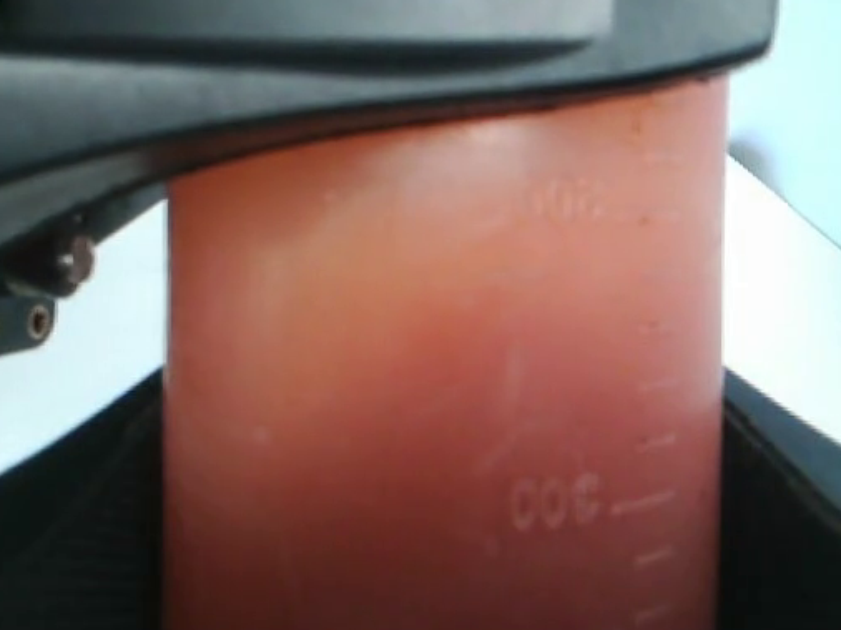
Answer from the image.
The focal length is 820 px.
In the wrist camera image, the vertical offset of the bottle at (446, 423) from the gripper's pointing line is 2.9 cm up.
